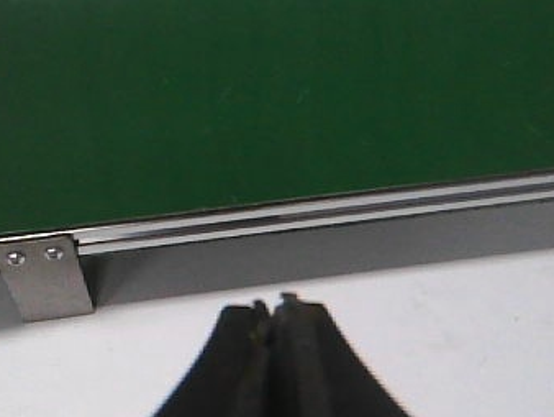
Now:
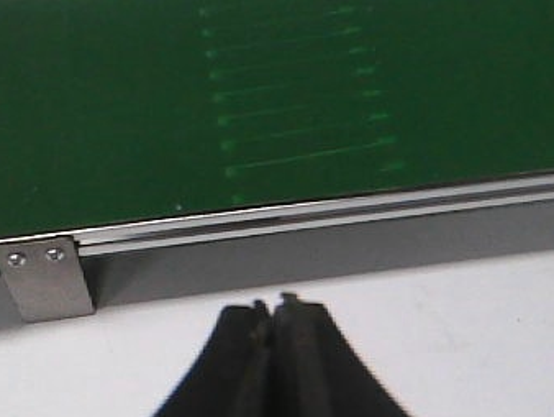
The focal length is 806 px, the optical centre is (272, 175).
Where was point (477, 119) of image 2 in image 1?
[475, 118]
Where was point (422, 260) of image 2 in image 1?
[420, 259]
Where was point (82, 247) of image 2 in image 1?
[82, 246]
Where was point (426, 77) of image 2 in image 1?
[424, 77]
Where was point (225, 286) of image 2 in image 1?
[225, 285]
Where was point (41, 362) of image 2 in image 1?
[41, 360]
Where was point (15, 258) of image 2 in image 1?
[15, 257]
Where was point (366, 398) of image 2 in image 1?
on the gripper
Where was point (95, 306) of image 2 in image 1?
[95, 305]
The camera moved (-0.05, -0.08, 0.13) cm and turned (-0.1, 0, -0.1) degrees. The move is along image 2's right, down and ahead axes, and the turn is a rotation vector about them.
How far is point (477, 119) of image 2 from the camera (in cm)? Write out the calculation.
In image 1: (475, 118)
Lens distortion: small
Corrected for the turn = (475, 118) rotated by (0.1, 0, 0.1) degrees = (475, 117)
Disparity in x = 475 - 477 = -2 px, too small to triangulate
Depth by eye ≈ 38.1 cm
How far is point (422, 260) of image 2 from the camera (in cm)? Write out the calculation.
In image 1: (420, 259)
Lens distortion: small
Corrected for the turn = (420, 259) rotated by (0.1, 0, 0.1) degrees = (420, 258)
Disparity in x = 420 - 422 = -2 px, too small to triangulate
Depth by eye ≈ 41.7 cm
